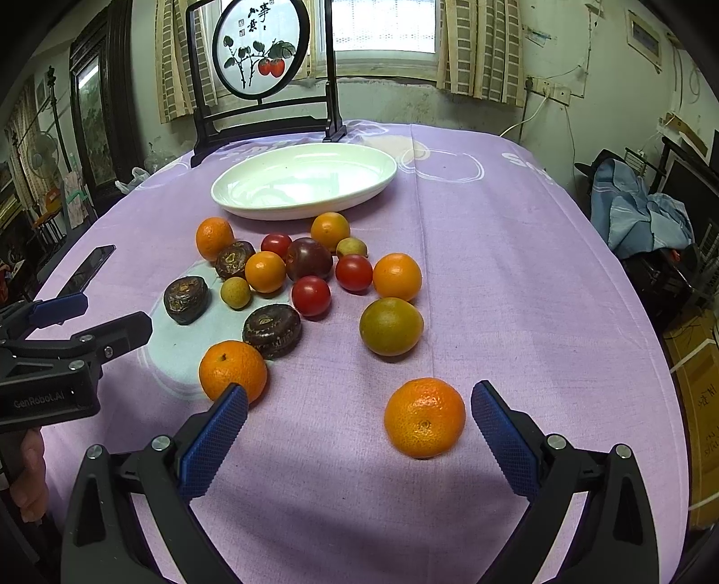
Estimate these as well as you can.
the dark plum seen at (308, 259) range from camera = 209 millimeters
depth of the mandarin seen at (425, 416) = 126 millimeters
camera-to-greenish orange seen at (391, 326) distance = 166 millimeters
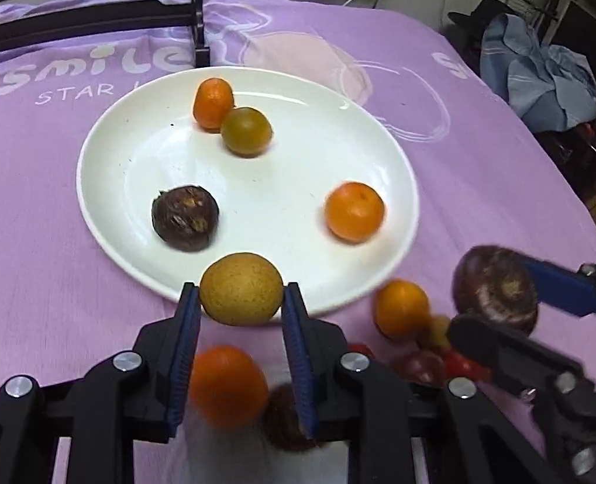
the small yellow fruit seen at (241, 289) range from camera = 111 millimeters
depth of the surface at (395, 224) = 257 millimeters
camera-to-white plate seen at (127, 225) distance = 221 millimeters
